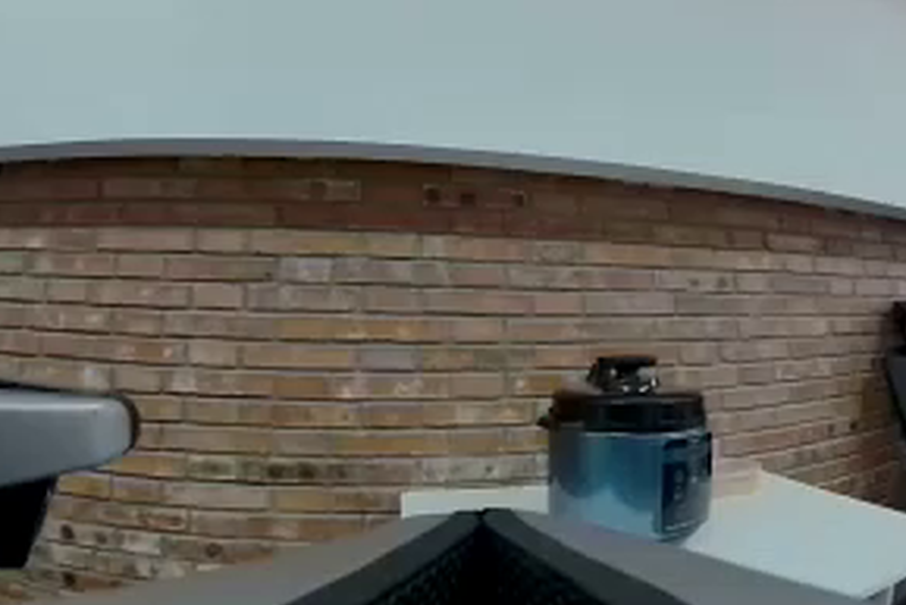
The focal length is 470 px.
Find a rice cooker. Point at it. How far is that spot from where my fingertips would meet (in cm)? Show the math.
Where the fingertips would meet: at (446, 507), depth ≈ 10.7 cm
Rice cooker: at (631, 443), depth ≈ 61.7 cm
Forward = object depth - fingertip depth = 61.7 - 10.7 = 51.0 cm
Right of the fingertips ≈ 22.2 cm
Down from the fingertips ≈ 16.6 cm
Distance = √(forward² + right² + down²) = √(51.0² + 22.2² + 16.6²) = 58.0 cm
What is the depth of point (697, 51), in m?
1.032
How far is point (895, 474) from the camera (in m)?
1.166
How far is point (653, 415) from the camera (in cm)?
63.1
